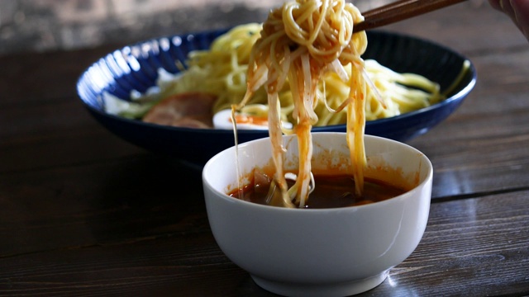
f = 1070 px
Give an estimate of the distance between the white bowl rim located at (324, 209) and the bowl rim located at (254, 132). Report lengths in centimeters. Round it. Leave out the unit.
12

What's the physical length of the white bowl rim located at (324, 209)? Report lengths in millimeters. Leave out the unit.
105

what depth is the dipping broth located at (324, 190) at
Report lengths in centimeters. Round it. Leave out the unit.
55

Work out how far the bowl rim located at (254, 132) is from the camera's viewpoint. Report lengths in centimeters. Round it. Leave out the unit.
59

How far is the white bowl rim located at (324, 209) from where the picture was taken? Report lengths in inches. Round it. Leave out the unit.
19

